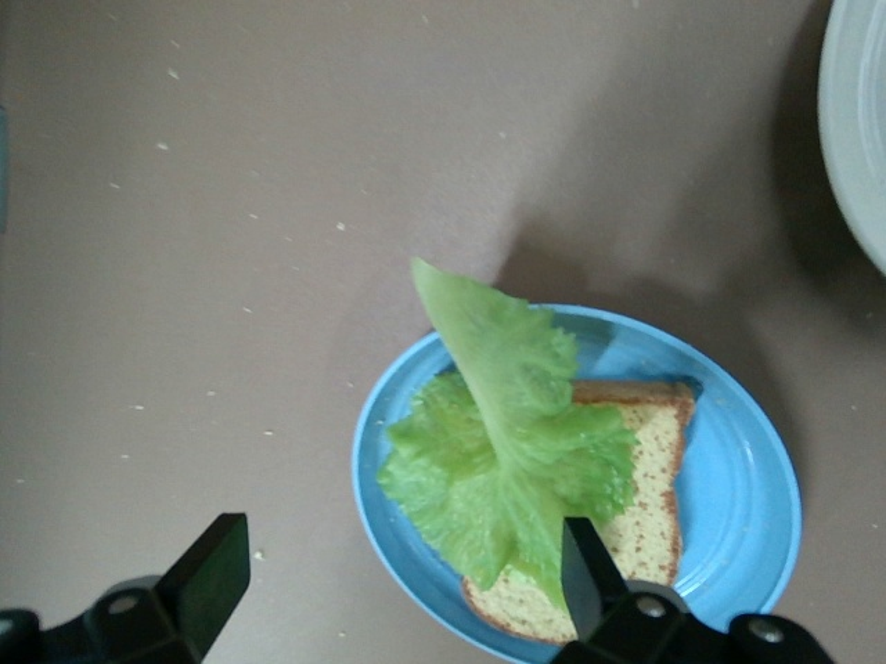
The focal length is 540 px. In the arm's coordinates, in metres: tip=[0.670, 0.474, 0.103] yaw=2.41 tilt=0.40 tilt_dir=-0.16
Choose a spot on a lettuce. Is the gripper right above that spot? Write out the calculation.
Lettuce: pixel (496, 457)
Spot straight below the gripper: (465, 438)
Error right in the picture ≈ 0.014 m
Error up in the picture ≈ -0.004 m
Picture right, in the arm's axes = (cos(yaw), sin(yaw)) = (cos(2.41), sin(2.41)) = (-0.744, 0.668)
Picture up, in the arm's axes = (-sin(yaw), cos(yaw)) = (-0.668, -0.744)
Move = error right · picture right + error up · picture up = 0.014 · (-0.744, 0.668) + (-0.004) · (-0.668, -0.744) = (-0.008, 0.012) m
New position = tip + move = (0.670, 0.474) + (-0.008, 0.012) = (0.662, 0.486) m
Distance to move = √((-0.008)² + 0.012²) = 0.014 m
Lined up (within 0.02 m)? 0.014 < 0.02, so yes
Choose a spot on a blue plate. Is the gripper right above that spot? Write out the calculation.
Blue plate: pixel (737, 483)
Spot straight below the gripper: (465, 438)
Error right in the picture ≈ 0.108 m
Error up in the picture ≈ -0.024 m
Picture right, in the arm's axes = (cos(yaw), sin(yaw)) = (cos(2.41), sin(2.41)) = (-0.744, 0.668)
Picture up, in the arm's axes = (-sin(yaw), cos(yaw)) = (-0.668, -0.744)
Move = error right · picture right + error up · picture up = 0.108 · (-0.744, 0.668) + (-0.024) · (-0.668, -0.744) = (-0.064, 0.090) m
New position = tip + move = (0.670, 0.474) + (-0.064, 0.090) = (0.606, 0.564) m
Distance to move = √((-0.064)² + 0.090²) = 0.110 m
Lined up (within 0.02 m)? 0.110 ≥ 0.02, so no
